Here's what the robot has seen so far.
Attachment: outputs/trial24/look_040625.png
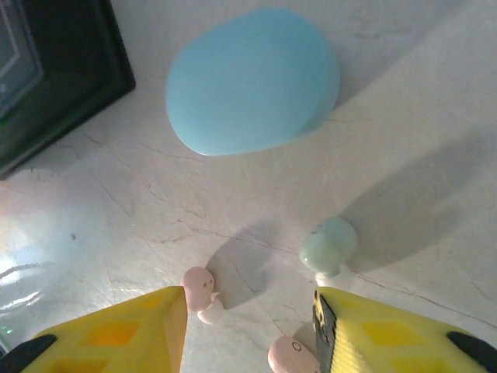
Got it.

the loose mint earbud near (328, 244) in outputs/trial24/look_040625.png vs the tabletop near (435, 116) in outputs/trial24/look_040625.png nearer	the tabletop
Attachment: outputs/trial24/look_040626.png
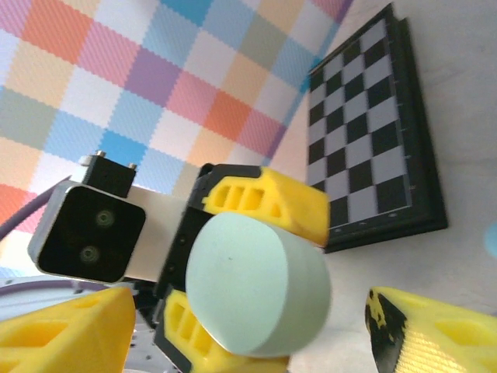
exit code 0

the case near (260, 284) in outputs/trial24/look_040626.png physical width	5.3 cm
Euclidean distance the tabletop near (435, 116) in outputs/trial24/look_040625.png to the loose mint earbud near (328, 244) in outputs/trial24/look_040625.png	5.5 cm
